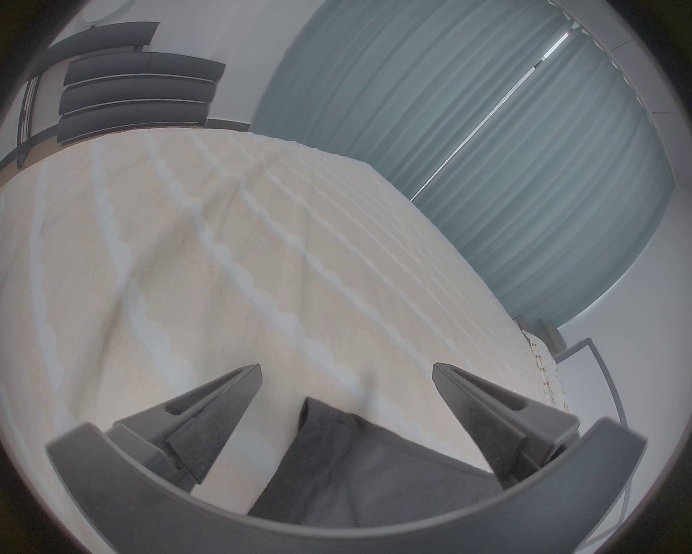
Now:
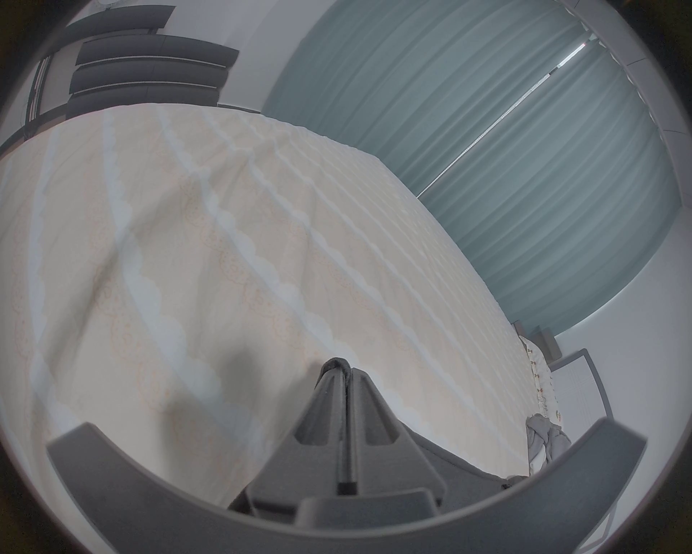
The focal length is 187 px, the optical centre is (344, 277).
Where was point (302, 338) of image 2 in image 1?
[304, 365]
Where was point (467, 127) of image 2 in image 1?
[456, 127]
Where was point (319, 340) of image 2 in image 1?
[321, 365]
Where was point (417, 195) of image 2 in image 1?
[411, 198]
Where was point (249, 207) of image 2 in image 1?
[244, 237]
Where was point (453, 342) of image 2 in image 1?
[453, 348]
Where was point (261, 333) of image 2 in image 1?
[266, 365]
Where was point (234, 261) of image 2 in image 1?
[234, 296]
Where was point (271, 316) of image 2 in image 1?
[274, 346]
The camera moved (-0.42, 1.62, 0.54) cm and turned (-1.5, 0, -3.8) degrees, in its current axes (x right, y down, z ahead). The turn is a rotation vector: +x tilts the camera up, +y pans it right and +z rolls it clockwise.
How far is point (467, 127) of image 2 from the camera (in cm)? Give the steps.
Same point in image 1: (456, 127)
Lens distortion: too large to triangulate
Depth by eye ≈ 82.2 cm
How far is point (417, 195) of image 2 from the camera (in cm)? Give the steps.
Same point in image 1: (411, 198)
Lens distortion: too large to triangulate
Depth by eye ≈ 115.0 cm
